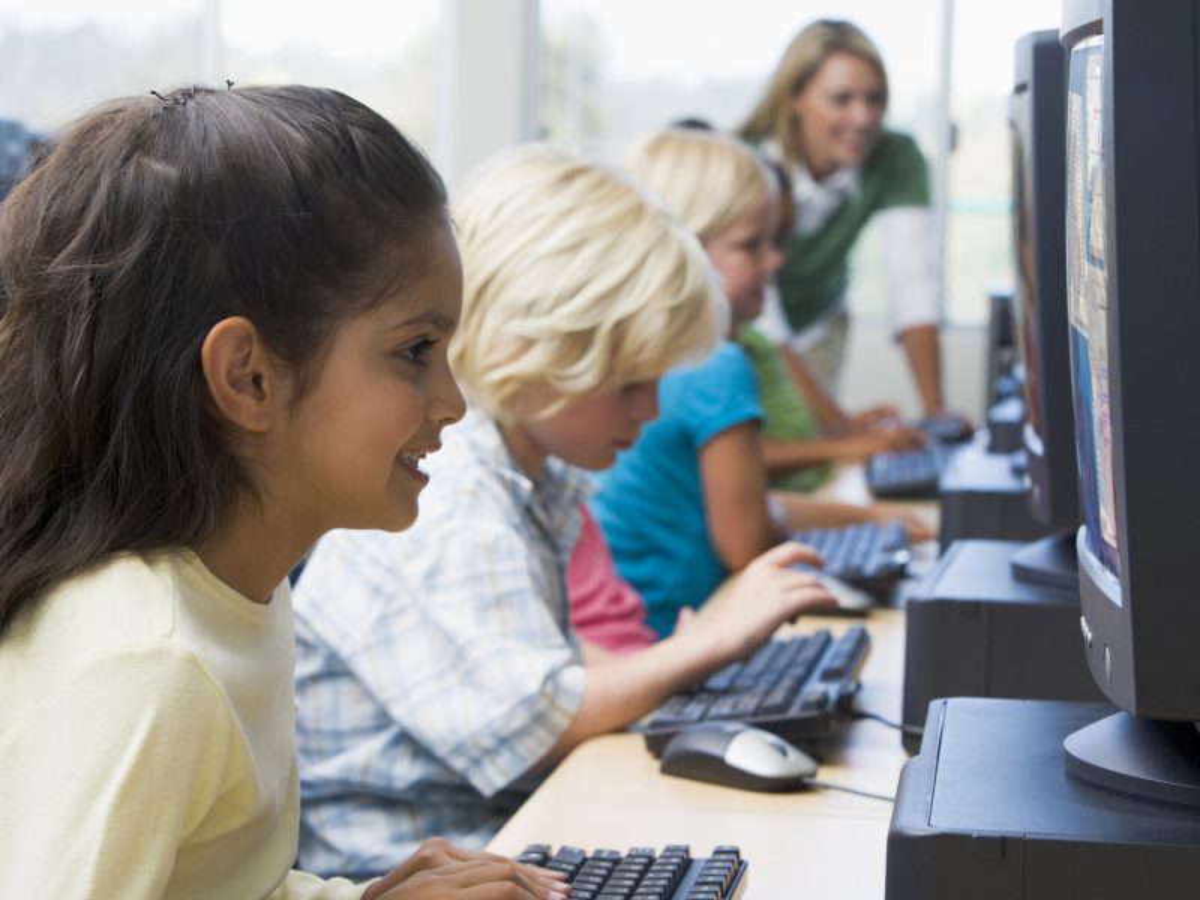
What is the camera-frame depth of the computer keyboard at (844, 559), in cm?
263.1
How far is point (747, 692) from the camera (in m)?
1.930
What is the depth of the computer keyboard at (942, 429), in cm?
420.4
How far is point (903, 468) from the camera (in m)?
3.543
